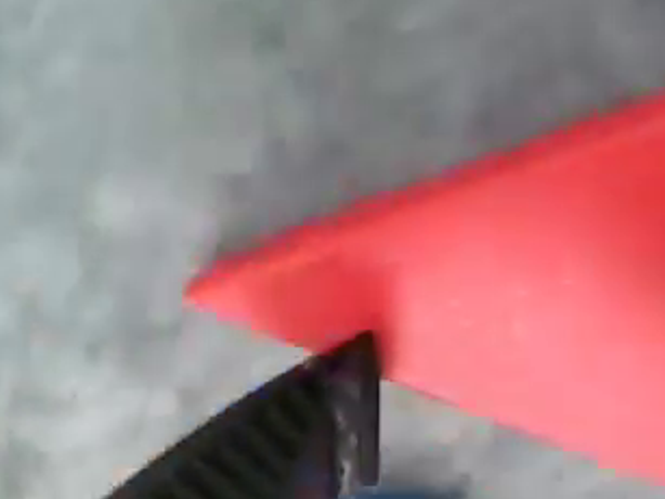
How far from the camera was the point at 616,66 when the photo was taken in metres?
0.108

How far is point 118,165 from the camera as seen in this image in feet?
0.416

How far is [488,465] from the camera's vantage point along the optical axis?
0.449ft

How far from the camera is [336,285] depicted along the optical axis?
12.3cm

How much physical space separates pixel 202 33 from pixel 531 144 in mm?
41

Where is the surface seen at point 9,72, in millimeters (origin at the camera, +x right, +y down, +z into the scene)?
(-39, -22, 124)

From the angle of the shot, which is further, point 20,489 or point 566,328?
point 20,489

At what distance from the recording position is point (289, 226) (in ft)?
0.413

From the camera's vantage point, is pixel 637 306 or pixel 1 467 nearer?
pixel 637 306

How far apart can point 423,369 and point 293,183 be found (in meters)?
0.029

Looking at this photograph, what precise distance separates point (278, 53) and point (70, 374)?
0.189 ft

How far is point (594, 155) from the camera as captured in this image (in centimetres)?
10.8

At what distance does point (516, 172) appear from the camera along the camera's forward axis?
0.364 feet

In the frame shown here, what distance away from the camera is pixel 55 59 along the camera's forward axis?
12.2 centimetres

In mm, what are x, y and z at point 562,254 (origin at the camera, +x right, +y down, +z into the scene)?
(27, 1, 115)

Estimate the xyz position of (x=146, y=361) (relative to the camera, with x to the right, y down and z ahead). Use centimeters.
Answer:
(-2.6, 1.5, 14.0)

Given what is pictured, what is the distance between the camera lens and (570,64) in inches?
4.29

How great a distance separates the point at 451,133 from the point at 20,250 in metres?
0.060

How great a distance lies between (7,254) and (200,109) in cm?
3.6

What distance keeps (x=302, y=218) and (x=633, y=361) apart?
45 millimetres

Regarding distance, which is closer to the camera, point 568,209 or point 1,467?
point 568,209
